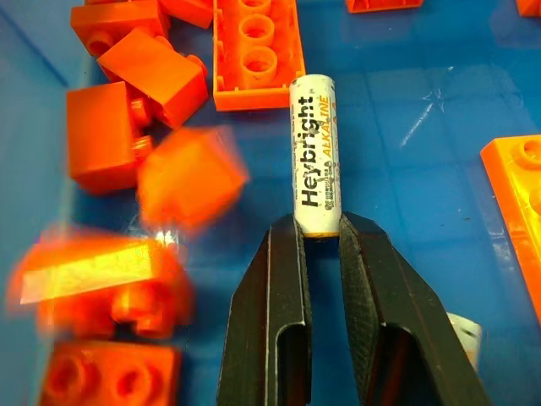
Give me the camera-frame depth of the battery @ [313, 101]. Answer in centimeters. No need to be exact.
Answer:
10 cm
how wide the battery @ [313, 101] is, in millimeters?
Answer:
14 mm
